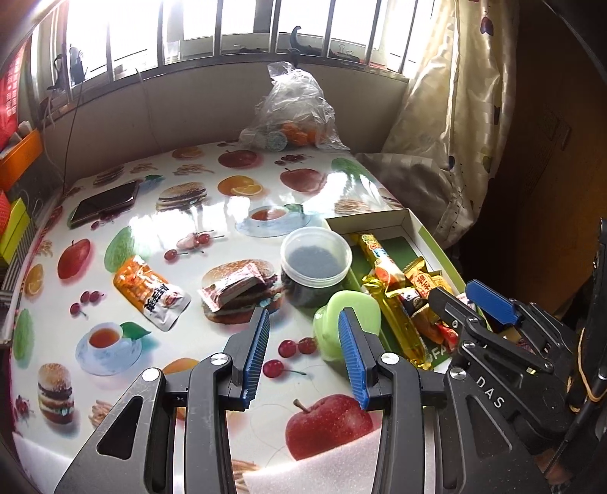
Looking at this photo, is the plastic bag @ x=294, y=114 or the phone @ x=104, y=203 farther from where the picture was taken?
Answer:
The plastic bag is farther.
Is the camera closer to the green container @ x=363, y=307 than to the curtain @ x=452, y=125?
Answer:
Yes
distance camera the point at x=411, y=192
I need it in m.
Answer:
It's 0.607m away.
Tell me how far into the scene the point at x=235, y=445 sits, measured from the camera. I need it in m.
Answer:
The camera is 0.154m from the point at x=235, y=445.
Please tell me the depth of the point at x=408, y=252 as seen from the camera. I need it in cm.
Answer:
About 31.9cm.
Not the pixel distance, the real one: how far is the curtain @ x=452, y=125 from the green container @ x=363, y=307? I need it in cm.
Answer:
Somewhere around 59.9cm.
